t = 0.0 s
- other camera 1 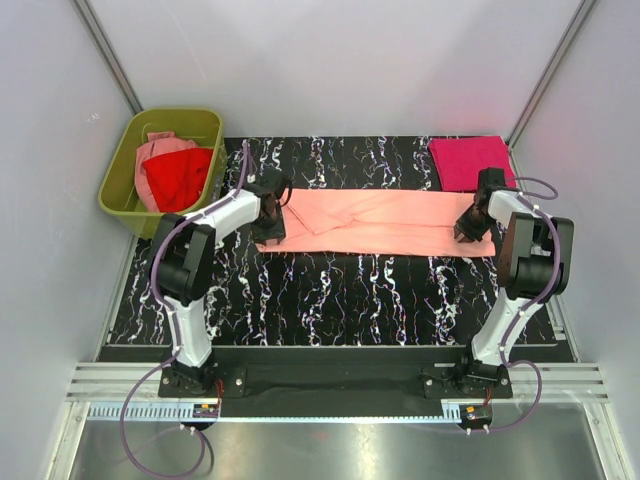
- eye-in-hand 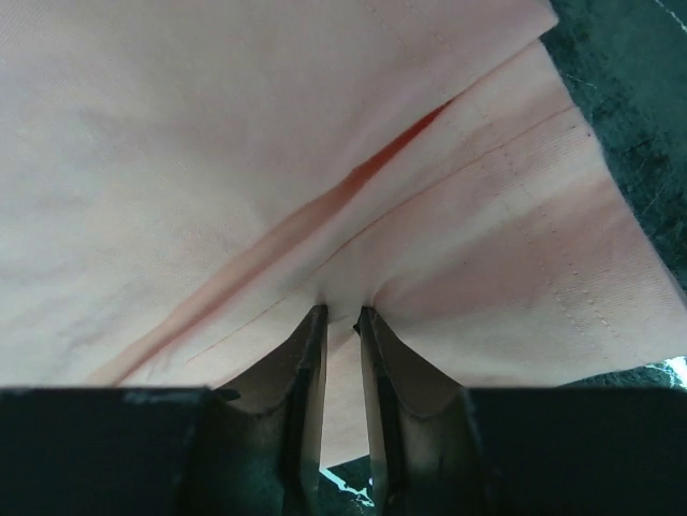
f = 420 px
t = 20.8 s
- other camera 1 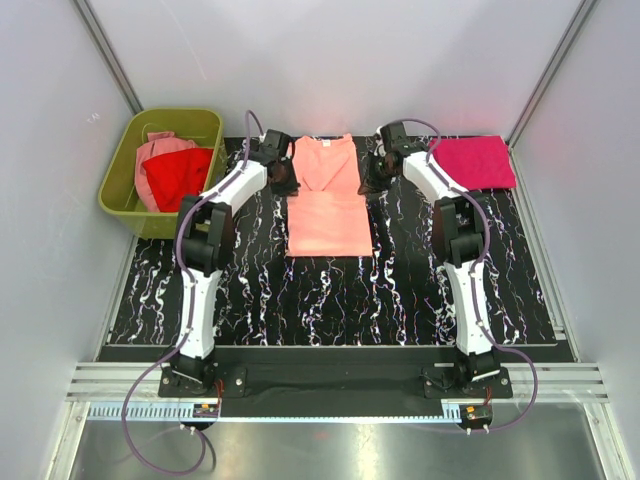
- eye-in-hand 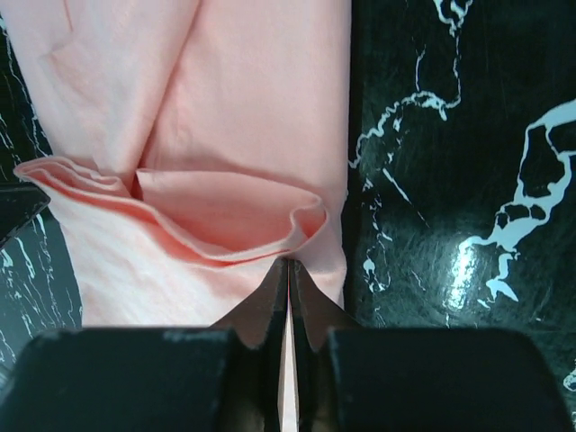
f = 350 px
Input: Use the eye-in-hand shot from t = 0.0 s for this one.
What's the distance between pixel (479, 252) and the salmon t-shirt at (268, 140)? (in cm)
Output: I get 7.4 centimetres.
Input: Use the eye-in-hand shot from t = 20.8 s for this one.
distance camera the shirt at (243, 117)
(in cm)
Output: Estimated at 16.5 centimetres.
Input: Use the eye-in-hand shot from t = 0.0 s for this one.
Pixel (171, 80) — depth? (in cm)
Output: I'd say 11.5 centimetres.
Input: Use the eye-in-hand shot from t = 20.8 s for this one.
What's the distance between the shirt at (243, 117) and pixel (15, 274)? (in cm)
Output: roughly 41.1 centimetres
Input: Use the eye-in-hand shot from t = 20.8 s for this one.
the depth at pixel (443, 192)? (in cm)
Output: That's 14.4 centimetres.
